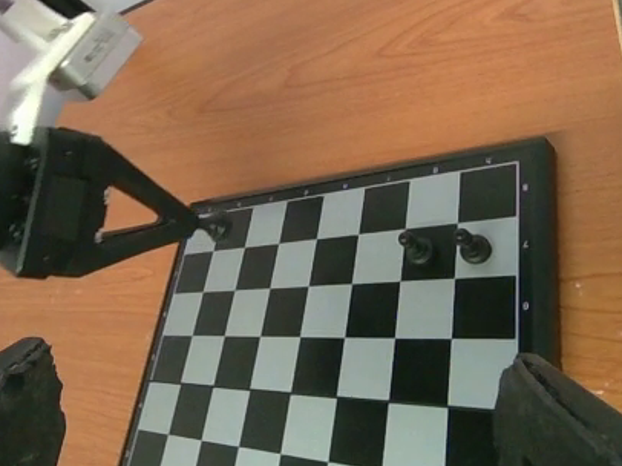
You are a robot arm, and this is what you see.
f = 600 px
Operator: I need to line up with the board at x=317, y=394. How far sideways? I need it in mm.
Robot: For the board: 20 mm to the right.
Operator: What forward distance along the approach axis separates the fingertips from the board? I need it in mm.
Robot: That'd be 165 mm.
